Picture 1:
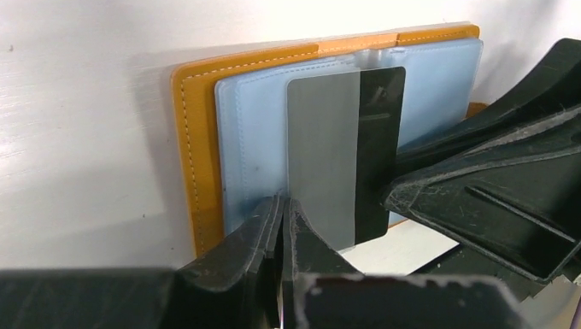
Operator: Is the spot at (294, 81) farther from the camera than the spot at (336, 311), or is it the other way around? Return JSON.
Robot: {"result": "spot at (294, 81)"}
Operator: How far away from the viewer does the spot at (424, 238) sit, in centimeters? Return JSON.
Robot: {"result_cm": 23.8}
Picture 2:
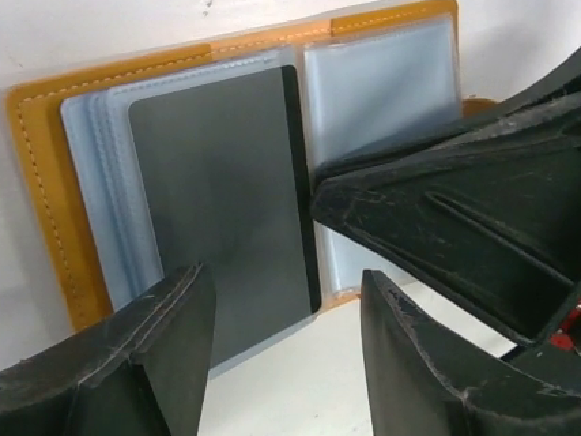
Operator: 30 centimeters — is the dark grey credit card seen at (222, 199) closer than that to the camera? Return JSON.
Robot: {"result": true}
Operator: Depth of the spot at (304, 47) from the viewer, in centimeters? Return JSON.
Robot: {"result_cm": 18.4}
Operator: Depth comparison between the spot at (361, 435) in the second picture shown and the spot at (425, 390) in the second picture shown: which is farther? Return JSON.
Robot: {"result": "spot at (361, 435) in the second picture shown"}
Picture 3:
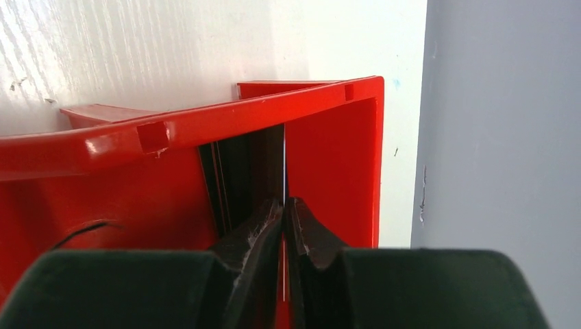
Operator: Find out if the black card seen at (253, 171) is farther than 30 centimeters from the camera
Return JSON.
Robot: {"result": false}
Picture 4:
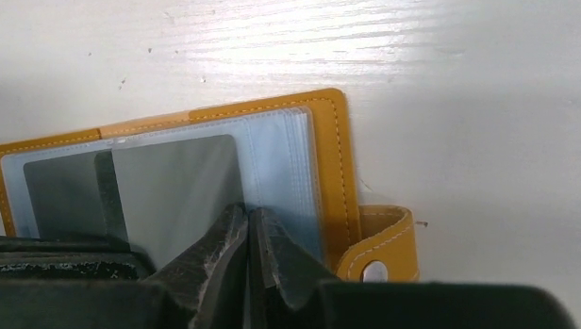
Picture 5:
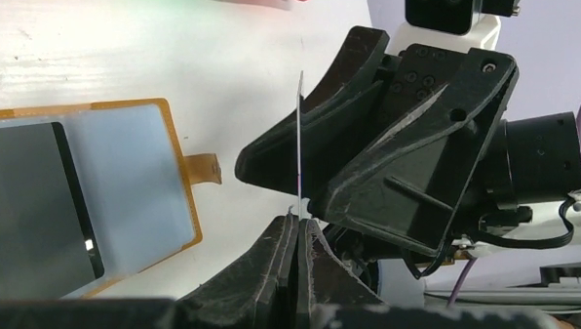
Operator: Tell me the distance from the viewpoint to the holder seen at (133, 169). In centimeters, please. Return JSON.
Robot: {"result_cm": 26.1}
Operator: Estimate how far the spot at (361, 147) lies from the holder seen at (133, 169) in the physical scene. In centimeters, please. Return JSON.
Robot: {"result_cm": 13.8}
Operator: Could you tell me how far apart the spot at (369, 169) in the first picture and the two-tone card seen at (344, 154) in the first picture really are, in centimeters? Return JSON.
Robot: {"result_cm": 1.7}
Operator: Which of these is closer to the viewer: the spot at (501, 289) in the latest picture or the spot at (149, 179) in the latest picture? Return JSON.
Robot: {"result": "spot at (149, 179) in the latest picture"}
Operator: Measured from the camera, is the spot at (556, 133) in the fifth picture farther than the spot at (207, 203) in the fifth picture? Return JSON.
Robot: {"result": false}
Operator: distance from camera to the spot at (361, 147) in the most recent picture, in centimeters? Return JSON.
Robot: {"result_cm": 23.2}
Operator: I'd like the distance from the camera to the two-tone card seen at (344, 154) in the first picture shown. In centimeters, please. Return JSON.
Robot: {"result_cm": 15.5}
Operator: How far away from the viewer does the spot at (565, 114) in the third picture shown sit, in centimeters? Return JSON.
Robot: {"result_cm": 32.9}
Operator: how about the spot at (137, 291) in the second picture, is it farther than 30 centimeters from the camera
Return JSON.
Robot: {"result": false}
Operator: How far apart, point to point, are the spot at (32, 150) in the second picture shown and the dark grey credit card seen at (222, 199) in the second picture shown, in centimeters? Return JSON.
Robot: {"result_cm": 5.3}
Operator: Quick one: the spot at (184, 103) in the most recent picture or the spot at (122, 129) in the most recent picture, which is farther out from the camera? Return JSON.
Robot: {"result": "spot at (184, 103) in the most recent picture"}
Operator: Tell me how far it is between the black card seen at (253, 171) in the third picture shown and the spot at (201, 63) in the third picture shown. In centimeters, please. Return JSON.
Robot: {"result_cm": 7.0}
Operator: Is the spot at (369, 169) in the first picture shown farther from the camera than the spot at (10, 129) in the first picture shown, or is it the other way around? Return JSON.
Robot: {"result": "spot at (369, 169) in the first picture shown"}
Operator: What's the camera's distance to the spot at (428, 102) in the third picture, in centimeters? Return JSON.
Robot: {"result_cm": 42.0}
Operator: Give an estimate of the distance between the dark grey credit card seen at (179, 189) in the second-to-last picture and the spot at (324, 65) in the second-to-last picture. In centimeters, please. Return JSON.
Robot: {"result_cm": 7.0}
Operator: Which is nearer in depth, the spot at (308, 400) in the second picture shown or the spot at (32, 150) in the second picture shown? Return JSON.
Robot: {"result": "spot at (32, 150) in the second picture shown"}
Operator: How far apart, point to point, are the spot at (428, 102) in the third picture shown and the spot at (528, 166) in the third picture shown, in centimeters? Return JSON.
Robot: {"result_cm": 14.5}
